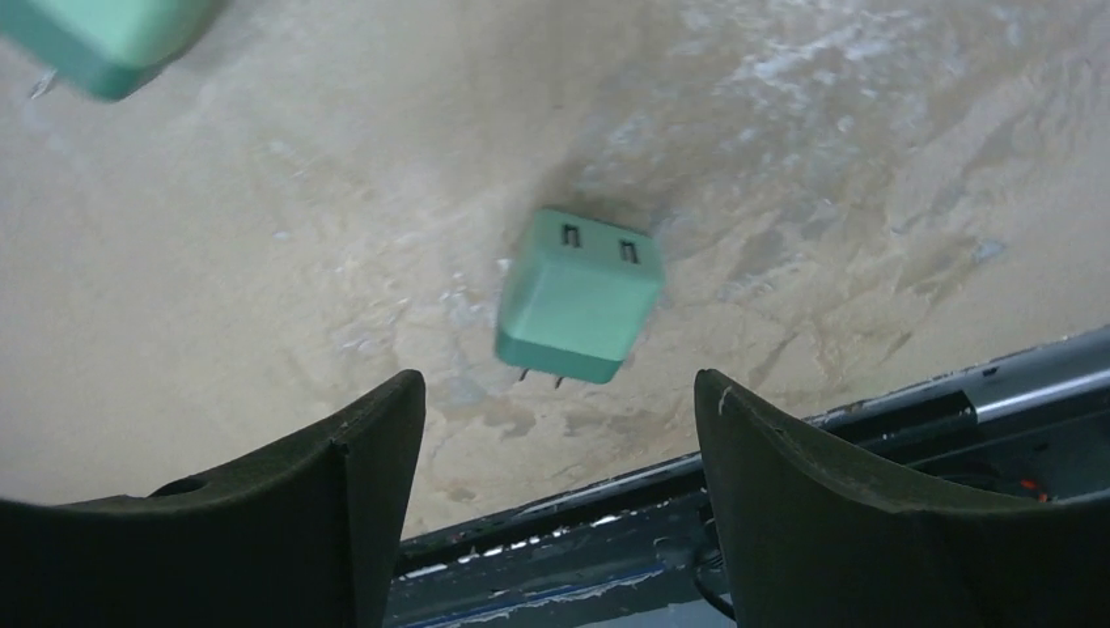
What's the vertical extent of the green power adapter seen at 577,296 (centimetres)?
approximately 2.7 cm

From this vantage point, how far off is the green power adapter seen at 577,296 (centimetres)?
approximately 16.2 cm

